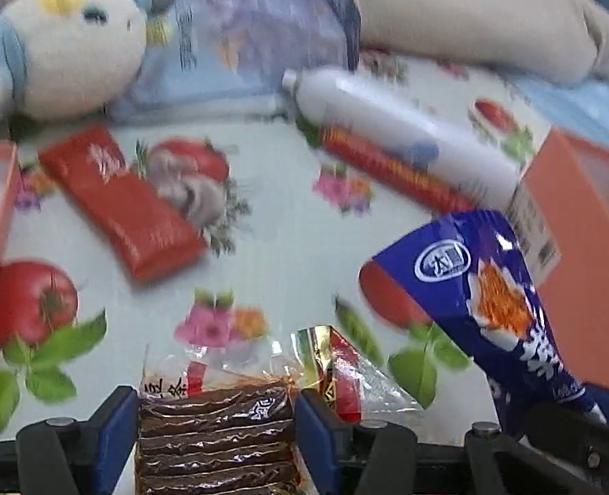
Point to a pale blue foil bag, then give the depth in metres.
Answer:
[253,35], 0.442 metres

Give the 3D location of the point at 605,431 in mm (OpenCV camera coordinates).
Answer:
(109, 61, 149)

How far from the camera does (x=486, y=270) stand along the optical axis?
7.67 inches

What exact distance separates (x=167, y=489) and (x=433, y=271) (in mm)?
123

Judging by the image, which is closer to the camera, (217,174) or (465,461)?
(465,461)

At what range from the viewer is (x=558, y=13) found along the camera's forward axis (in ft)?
2.513

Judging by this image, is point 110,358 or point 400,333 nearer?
point 110,358

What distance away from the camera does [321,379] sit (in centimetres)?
16.3

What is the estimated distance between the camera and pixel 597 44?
829 mm

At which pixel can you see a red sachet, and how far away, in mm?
(120, 199), 331 mm

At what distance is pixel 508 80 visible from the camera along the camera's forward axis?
2.306 feet

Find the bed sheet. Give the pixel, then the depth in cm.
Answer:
[259,233], 36.5 cm

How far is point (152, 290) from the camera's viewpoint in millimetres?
306

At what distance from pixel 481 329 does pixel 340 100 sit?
0.308 meters

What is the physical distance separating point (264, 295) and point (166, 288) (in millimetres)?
63

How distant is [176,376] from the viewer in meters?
0.150

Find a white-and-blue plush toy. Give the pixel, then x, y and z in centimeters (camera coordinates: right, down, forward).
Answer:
(13, 63), at (-20.5, -13.9, 31.1)

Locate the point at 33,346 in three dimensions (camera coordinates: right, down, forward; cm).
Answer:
(-15.0, 5.5, 25.3)

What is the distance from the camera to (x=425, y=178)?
1.450ft

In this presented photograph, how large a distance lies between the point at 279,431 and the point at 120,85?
1.050 ft

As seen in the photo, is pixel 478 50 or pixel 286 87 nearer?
pixel 286 87
